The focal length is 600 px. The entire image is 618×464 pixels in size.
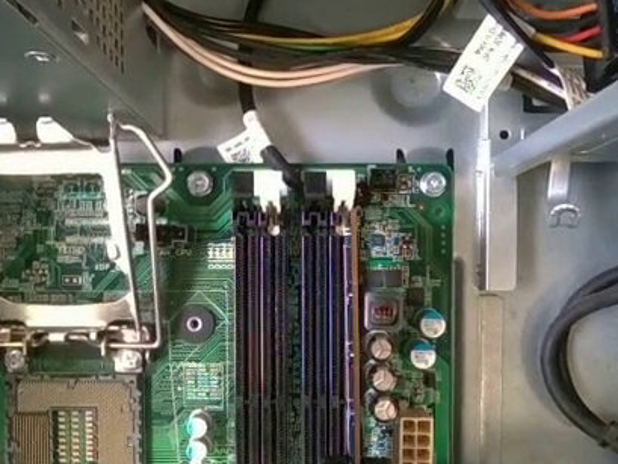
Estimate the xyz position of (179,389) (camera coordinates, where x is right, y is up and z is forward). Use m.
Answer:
(-0.041, -0.049, 0.184)

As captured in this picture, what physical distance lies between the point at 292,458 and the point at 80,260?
0.090 m

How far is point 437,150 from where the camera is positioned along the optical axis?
199mm

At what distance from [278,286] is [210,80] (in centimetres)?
7.2

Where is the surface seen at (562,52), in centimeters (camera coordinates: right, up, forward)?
(6.9, 4.8, 16.5)

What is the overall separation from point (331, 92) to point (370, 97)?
1.3 cm

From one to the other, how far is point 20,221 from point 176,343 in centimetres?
6.2

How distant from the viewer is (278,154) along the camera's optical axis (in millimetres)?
186

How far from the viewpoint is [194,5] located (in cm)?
20.1

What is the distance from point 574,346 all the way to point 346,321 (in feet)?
0.276

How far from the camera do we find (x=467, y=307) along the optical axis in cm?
19.6

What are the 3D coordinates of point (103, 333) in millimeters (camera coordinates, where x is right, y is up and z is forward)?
(-62, -31, 180)

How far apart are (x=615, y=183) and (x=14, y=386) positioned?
20.6cm

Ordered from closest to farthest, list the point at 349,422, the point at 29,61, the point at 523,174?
1. the point at 29,61
2. the point at 349,422
3. the point at 523,174

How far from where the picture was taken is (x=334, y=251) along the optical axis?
0.588ft

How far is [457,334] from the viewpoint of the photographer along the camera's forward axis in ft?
0.640

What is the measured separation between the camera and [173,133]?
0.653 ft

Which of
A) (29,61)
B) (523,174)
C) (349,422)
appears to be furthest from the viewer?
(523,174)

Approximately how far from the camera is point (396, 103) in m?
0.201

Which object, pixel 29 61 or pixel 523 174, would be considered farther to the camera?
pixel 523 174

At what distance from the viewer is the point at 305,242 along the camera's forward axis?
18.0 centimetres

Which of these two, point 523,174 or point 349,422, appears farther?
point 523,174

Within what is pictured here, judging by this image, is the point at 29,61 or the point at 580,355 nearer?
the point at 29,61
